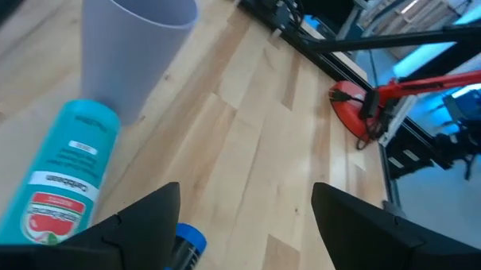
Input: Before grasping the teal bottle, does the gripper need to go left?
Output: Yes.
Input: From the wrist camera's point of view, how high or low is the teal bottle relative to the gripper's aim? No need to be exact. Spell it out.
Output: One inch down.
